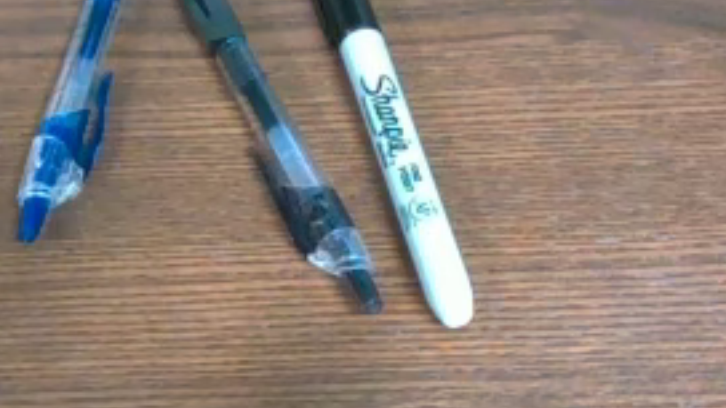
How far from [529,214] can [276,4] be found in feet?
0.326

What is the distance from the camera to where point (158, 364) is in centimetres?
19.7

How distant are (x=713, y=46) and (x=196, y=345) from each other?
0.540 feet

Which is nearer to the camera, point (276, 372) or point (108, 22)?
point (276, 372)

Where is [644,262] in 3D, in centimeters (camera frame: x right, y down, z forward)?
(6.8, 1.4, 21.1)

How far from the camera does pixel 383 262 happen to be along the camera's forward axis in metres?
0.211

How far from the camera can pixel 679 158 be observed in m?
0.228

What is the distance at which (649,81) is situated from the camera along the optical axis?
0.241 metres

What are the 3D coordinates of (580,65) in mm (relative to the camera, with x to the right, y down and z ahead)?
(60, -38, 244)

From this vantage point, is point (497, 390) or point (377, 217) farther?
point (377, 217)

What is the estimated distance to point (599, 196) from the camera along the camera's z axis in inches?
8.71

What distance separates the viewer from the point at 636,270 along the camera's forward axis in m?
0.210

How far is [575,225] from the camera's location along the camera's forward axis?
0.711 feet

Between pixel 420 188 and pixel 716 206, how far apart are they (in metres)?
0.075

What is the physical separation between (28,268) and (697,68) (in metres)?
0.186

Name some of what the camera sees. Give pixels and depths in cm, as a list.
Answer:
- blue pen (89, 38): 24.2 cm

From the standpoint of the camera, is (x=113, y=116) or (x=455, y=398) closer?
(x=455, y=398)

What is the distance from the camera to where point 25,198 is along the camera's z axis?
0.213 m
